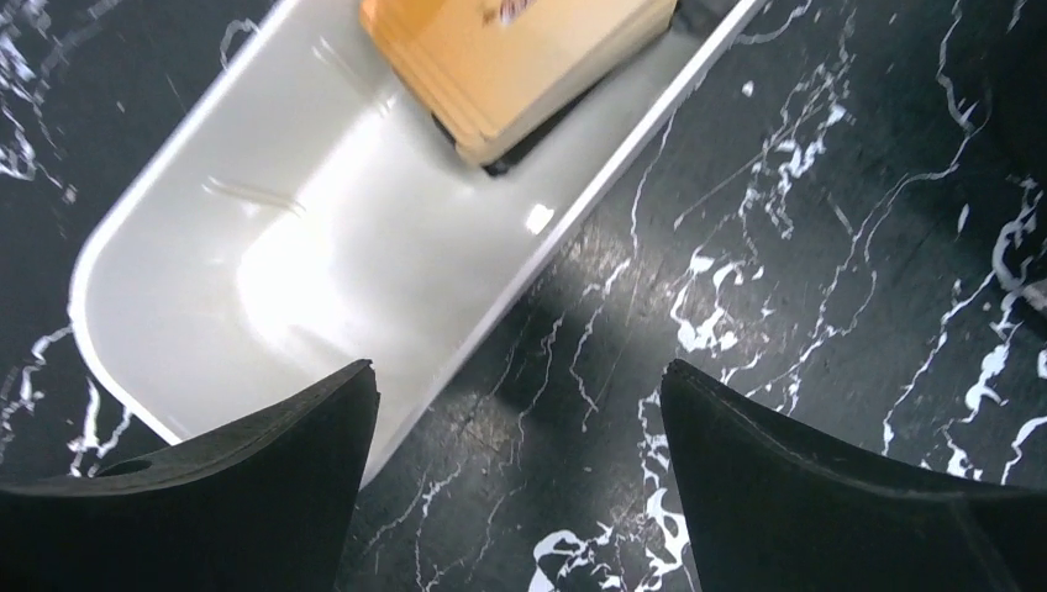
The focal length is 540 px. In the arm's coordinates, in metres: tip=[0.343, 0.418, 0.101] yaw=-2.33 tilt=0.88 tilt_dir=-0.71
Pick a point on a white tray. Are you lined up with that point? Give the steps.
White tray: at (306, 246)
Where the gripper would land if lowered vertically: (514, 344)
Offset right in the image ≈ -0.088 m
Offset up in the image ≈ 0.042 m
Image right, in the arm's axes = (cos(yaw), sin(yaw)) = (cos(-2.33), sin(-2.33)) = (-0.688, -0.725)
Image up, in the arm's axes = (-sin(yaw), cos(yaw)) = (0.725, -0.688)
Move = offset right * image right + offset up * image up = -0.088 * (-0.688, -0.725) + 0.042 * (0.725, -0.688) = (0.091, 0.035) m
Target = tip + move = (0.343, 0.418) + (0.091, 0.035) = (0.434, 0.453) m
Distance to move = sqrt(0.091^2 + 0.035^2) = 0.097 m
Lined up (within 0.02 m)? 0.097 >= 0.02, so no
